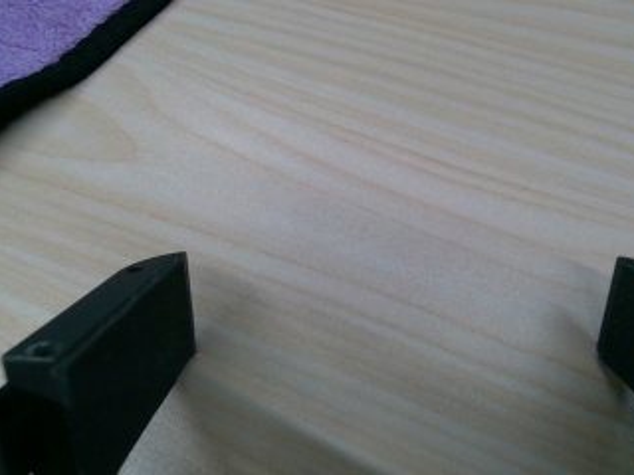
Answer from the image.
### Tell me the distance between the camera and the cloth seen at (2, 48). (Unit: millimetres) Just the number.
147

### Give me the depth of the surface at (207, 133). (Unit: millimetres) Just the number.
128

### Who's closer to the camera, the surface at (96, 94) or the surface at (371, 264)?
surface at (371, 264)

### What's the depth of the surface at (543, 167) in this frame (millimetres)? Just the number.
115

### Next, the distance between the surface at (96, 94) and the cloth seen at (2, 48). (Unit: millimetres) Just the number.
38

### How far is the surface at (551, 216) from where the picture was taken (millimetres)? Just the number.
108

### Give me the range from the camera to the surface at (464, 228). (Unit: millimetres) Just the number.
108

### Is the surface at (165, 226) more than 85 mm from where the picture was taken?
yes

